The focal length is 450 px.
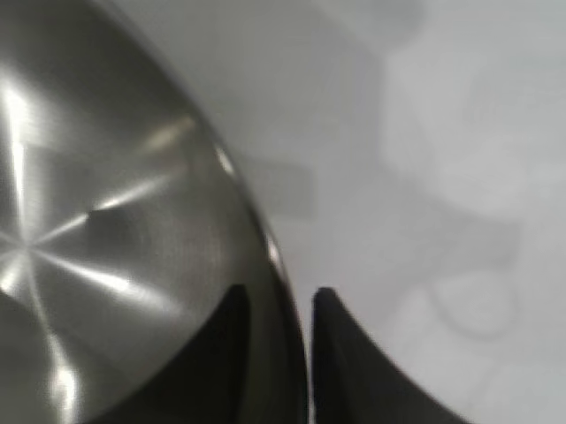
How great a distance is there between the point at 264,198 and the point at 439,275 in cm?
7.0

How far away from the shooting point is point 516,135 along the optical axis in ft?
0.50

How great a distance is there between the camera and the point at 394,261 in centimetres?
16.5

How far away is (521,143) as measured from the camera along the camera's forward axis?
0.505 feet

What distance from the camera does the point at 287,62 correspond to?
5.93 inches

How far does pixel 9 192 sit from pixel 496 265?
0.565 ft

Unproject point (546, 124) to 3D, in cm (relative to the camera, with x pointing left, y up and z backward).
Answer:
(-8.7, 2.6, -15.2)

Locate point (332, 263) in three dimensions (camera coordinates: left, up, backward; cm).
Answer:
(-1.7, -2.3, -16.6)

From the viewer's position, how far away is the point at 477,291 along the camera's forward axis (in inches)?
6.54

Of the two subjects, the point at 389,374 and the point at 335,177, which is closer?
the point at 389,374

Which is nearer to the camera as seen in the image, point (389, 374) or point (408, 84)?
point (389, 374)

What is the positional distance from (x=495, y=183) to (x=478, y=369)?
0.235 ft

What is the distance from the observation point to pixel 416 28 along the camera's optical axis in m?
0.15

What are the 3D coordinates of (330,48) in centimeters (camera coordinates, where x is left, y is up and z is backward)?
(-1.5, 5.1, -14.9)

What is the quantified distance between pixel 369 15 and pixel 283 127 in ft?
0.15

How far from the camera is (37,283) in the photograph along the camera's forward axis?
6.25 inches

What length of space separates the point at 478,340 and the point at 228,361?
12.2 cm

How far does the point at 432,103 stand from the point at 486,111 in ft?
0.06

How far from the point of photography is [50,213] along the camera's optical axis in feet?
0.51

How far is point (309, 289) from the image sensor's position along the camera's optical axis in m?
0.17
